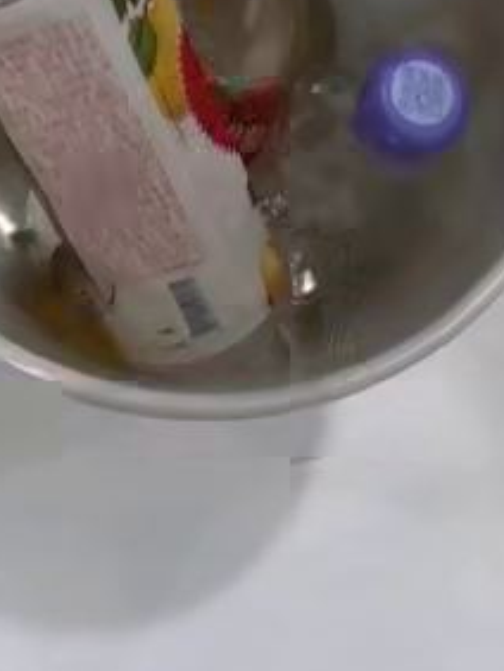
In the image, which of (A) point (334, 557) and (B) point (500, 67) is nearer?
(B) point (500, 67)

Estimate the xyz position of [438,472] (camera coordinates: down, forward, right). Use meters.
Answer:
(0.067, 0.464, 0.092)

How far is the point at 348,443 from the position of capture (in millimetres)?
461

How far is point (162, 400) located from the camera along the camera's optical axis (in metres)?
0.228

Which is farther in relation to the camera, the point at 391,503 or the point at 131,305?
the point at 391,503

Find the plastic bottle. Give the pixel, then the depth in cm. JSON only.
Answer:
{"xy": [77, 53], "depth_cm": 24.4}

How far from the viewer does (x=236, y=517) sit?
1.482ft

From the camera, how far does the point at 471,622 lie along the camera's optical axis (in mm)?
457

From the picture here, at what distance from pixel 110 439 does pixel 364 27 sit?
22.3 cm

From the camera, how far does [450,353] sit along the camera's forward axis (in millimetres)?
471

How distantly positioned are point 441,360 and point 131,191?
9.66 inches

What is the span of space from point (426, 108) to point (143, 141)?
0.270 ft

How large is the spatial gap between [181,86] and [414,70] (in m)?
0.068

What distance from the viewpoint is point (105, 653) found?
0.439 m

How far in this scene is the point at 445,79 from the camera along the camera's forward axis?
0.890 ft

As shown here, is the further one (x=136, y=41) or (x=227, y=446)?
(x=227, y=446)

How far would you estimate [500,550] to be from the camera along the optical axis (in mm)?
462

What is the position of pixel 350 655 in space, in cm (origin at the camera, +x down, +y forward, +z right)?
(15.3, 45.0, 4.7)
